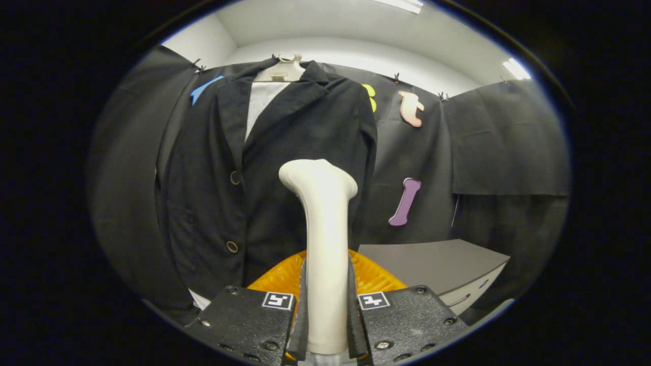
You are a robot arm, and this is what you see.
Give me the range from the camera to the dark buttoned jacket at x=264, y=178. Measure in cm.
22.9
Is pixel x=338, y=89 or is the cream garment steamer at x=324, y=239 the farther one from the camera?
pixel x=338, y=89
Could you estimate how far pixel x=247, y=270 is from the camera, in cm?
21.7
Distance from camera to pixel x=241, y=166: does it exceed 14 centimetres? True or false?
True
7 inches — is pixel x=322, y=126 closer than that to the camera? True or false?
False
